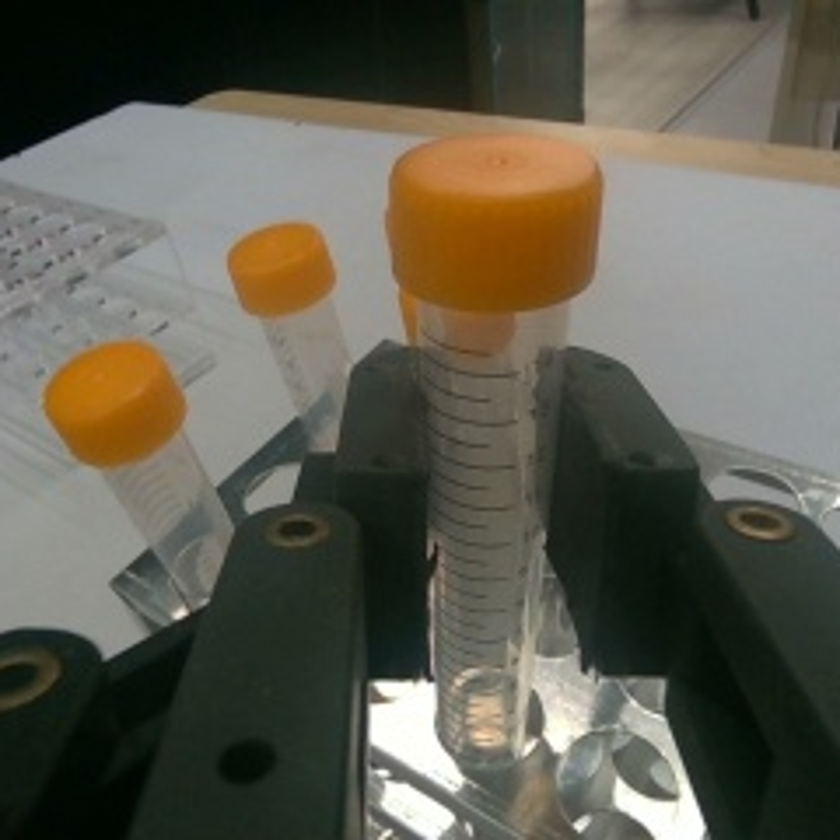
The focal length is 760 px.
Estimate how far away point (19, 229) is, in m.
0.327
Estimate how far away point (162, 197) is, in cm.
51.5
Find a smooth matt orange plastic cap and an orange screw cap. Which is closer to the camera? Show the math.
Smooth matt orange plastic cap: pixel (113, 393), depth ~ 12.3 cm
Orange screw cap: pixel (285, 271), depth ~ 15.3 cm
Compare the depths: 12.3 < 15.3
Closer: smooth matt orange plastic cap
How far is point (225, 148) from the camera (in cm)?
57.2
